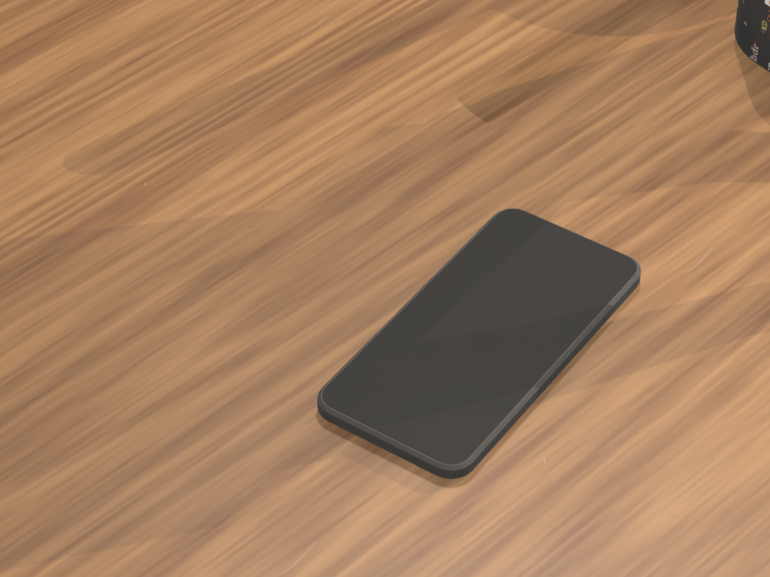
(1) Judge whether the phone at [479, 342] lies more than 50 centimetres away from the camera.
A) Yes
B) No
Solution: A
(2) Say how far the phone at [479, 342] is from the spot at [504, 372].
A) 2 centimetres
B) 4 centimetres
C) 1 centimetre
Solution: A
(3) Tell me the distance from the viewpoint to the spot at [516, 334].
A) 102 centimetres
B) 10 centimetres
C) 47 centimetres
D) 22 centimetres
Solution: A
